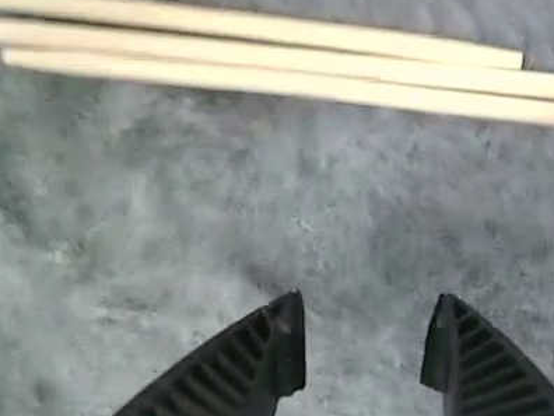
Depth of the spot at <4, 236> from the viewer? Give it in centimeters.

17.0 cm

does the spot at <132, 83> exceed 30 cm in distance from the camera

no

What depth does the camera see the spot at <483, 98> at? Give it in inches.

5.8 in

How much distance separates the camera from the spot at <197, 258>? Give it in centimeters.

16.1 cm

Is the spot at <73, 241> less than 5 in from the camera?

no

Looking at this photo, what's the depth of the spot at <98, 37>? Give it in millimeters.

162 mm

